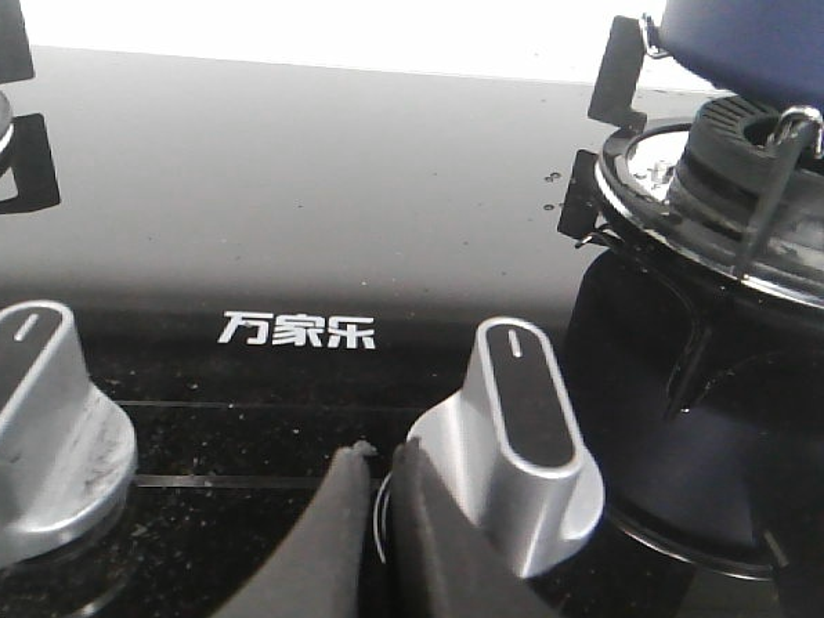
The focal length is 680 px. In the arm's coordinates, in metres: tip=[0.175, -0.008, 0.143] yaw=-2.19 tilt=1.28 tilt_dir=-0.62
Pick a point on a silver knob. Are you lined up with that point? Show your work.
Silver knob: at (520, 443)
Spot straight below the gripper: (373, 610)
Gap right in the image: about 0.025 m
Gap up in the image: about 0.010 m
Image right, in the arm's axes = (cos(yaw), sin(yaw)) = (cos(-2.19), sin(-2.19)) = (-0.580, -0.814)
Image up, in the arm's axes = (-sin(yaw), cos(yaw)) = (0.814, -0.580)
Move = gap right * image right + gap up * image up = 0.025 * (-0.580, -0.814) + 0.010 * (0.814, -0.580) = (-0.006, -0.026) m
New position = tip + move = (0.175, -0.008) + (-0.006, -0.026) = (0.169, -0.034) m
Distance to move = sqrt((-0.006)^2 + (-0.026)^2) = 0.027 m
Lined up (within 0.02 m)? 0.027 >= 0.02, so no
